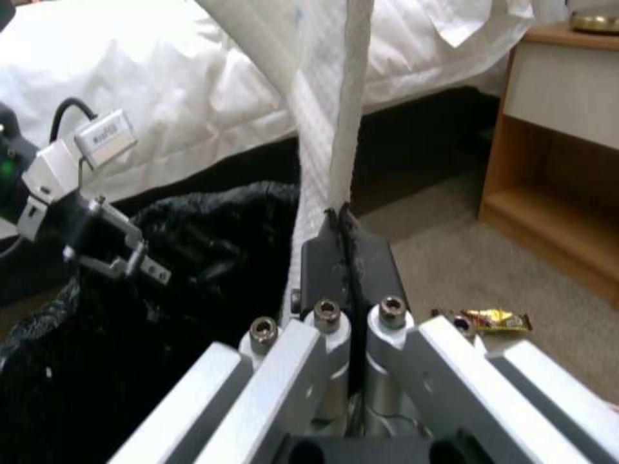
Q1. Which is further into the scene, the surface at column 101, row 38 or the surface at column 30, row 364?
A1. The surface at column 101, row 38.

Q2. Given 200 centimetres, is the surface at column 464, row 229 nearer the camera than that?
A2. Yep

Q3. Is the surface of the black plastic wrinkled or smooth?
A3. Wrinkled

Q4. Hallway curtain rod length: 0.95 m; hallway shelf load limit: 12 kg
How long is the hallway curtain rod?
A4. The hallway curtain rod is 0.95 m long.

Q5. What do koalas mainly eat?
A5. Eucalyptus leaves

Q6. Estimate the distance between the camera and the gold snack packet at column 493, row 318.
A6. Looks like 72.8 centimetres.

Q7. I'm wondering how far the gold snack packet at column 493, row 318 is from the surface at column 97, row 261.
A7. About 77.9 centimetres, straight-line.

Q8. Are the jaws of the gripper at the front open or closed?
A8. The gripper is closed on the white material.

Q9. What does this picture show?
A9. A robot gripper holds a strip of white material near a black plastic bag, with a second robot arm on the left, a bed with white bedding behind, and a wooden bedside cabinet and a shiny wrapper on the right.

